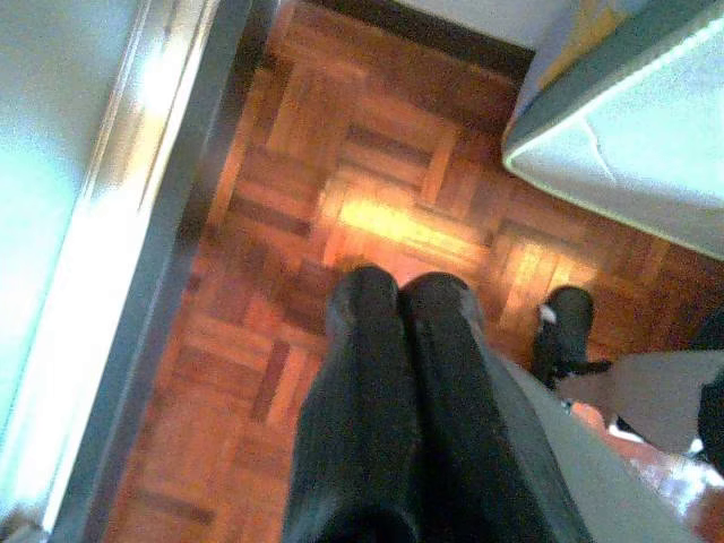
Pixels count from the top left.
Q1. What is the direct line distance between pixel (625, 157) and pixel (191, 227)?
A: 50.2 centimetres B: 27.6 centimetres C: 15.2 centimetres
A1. A: 50.2 centimetres

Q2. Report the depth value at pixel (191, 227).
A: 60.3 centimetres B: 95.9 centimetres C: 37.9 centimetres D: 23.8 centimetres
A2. A: 60.3 centimetres

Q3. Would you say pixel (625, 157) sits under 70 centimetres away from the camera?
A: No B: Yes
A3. B: Yes

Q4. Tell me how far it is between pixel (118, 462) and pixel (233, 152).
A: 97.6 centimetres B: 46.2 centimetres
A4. B: 46.2 centimetres

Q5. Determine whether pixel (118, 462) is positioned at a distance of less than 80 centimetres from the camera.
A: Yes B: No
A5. A: Yes

